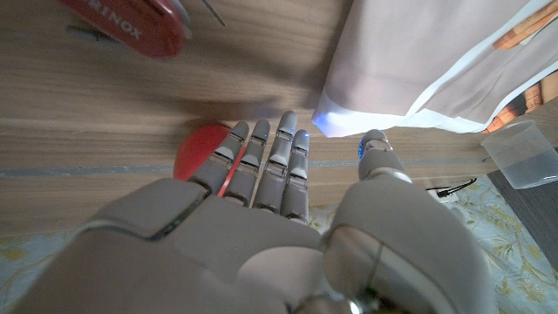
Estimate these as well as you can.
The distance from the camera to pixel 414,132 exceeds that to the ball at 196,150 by 4.9 in.
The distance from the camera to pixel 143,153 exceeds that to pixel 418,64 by 3.2 in.
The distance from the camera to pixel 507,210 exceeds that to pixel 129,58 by 22.9 in.
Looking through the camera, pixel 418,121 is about 8.3 in away.
